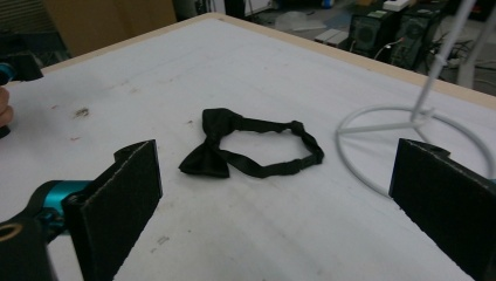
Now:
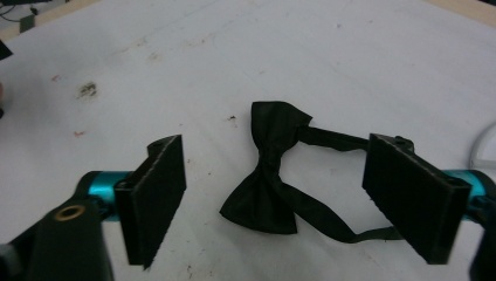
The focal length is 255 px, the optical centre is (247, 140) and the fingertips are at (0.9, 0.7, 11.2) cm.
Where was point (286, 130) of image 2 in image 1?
[224, 121]
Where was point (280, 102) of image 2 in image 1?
[222, 108]
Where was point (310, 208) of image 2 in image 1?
[237, 159]
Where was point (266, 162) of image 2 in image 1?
[210, 138]
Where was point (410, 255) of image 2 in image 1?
[298, 183]
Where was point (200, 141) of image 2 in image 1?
[167, 136]
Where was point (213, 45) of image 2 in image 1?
[178, 82]
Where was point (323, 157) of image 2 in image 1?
[250, 138]
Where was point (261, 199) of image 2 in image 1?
[205, 157]
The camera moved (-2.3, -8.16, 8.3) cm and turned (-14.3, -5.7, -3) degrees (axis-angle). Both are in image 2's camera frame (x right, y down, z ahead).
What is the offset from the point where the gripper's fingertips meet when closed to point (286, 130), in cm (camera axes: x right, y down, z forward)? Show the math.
Match in image 1: (224, 121)
Lens distortion: small
Without the rotation = (224, 121) rotated by (14.3, 5.7, 3) degrees = (252, 54)
Disparity in y = 54 - 130 = -76 px
Pixels from centre = 54 - 140 = -86 px
Depth = (focal length · move down - pixels from centre · move ahead) / disparity = (255 · (-8.16) - (-86) · 8.3) / (-76) = (-2080.8 - (-713.8)) / (-76) = -1367 / (-76) = 18.0 cm
Right of the camera = (x - centre x) · depth / focal length = (286 - 247) · 18.0 / 255 = 2.8 cm
Down from the camera = (y - centre y) · depth / focal length = (130 - 140) · 18.0 / 255 = -0.7 cm
From the fingertips = (right, down, depth) - fingertips = (2.8, -0.7, 18.0) - (0.9, 0.7, 11.2) = (1.9, -1.4, 6.8) cm
Would the fingertips close on that exact spot? no
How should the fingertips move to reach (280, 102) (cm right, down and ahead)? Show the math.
Match in image 1: (222, 108)
Lens distortion: small
Without the rotation = (222, 108) rotated by (14.3, 5.7, 3) degrees = (250, 39)
Disparity in y = 39 - 102 = -63 px
Pixels from centre = 39 - 140 = -101 px
Depth = (focal length · move down - pixels from centre · move ahead) / disparity = (255 · (-8.16) - (-101) · 8.3) / (-63) = (-2080.8 - (-838.3)) / (-63) = -1242.5 / (-63) = 19.7 cm
Right of the camera = (x - centre x) · depth / focal length = (280 - 247) · 19.7 / 255 = 2.5 cm
Down from the camera = (y - centre y) · depth / focal length = (102 - 140) · 19.7 / 255 = -2.9 cm
From the fingertips = (right, down, depth) - fingertips = (2.5, -2.9, 19.7) - (0.9, 0.7, 11.2) = (1.6, -3.6, 8.5) cm
Would the fingertips close on that exact spot? no
